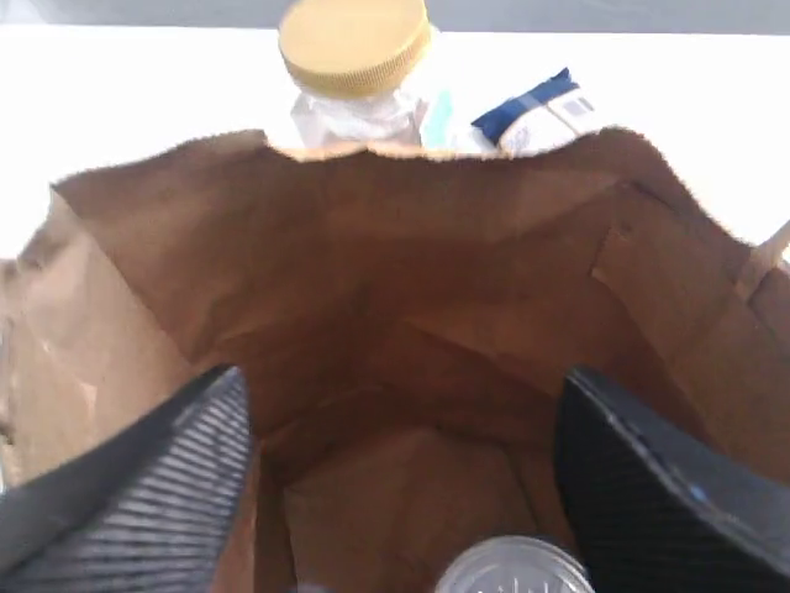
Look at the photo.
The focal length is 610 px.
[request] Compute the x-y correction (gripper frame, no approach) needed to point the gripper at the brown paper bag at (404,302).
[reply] 0.5 cm right, 3.4 cm down
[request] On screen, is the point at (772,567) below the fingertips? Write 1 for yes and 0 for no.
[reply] 1
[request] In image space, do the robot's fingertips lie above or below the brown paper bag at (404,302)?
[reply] below
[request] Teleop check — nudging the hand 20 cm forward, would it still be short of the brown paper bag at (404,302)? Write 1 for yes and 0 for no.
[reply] 0
